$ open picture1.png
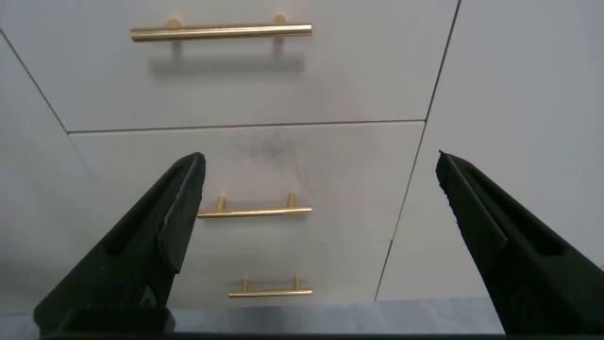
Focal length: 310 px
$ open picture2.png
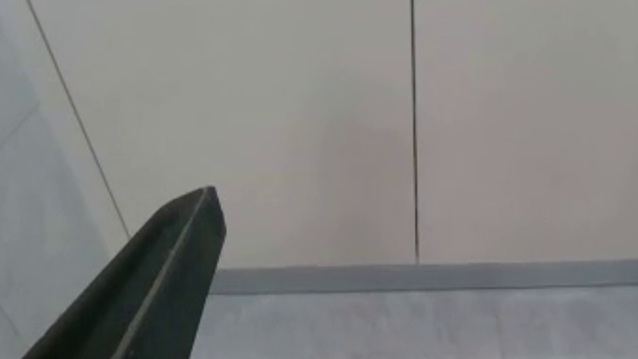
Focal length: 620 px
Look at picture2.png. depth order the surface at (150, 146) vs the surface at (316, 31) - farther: surface at (150, 146)
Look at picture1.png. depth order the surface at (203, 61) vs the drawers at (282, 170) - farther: drawers at (282, 170)
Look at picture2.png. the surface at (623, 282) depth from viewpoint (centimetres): 94
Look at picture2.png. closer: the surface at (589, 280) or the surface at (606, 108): surface at (606, 108)
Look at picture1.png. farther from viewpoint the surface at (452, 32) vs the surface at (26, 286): surface at (26, 286)
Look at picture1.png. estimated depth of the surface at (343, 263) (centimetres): 54
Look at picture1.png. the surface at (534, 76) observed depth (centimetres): 31
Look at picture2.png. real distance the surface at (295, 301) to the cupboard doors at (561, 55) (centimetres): 57
